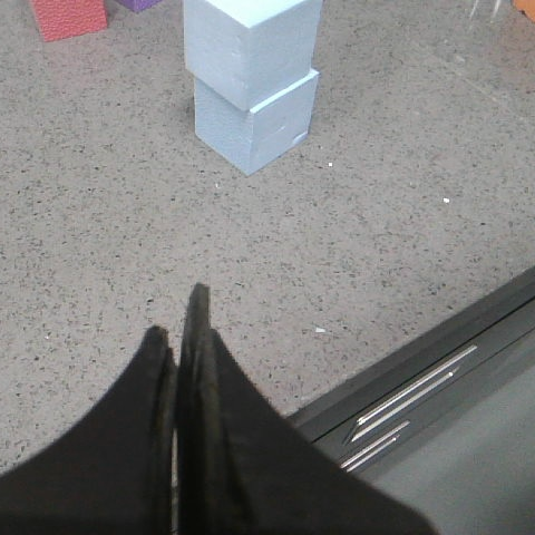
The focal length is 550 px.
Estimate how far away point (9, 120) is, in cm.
43.6
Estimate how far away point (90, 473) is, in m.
0.06
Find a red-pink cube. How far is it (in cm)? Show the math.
Position in the image: (61, 19)
Endpoints: (37, 20), (106, 20)
Size in pixels = 106 - 37 = 69 px
Real size ~ 6.1 cm
Distance from the camera = focal length * real size / size in pixels = 550 * 6.1 / 69 = 48.6 cm
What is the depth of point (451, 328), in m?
0.34
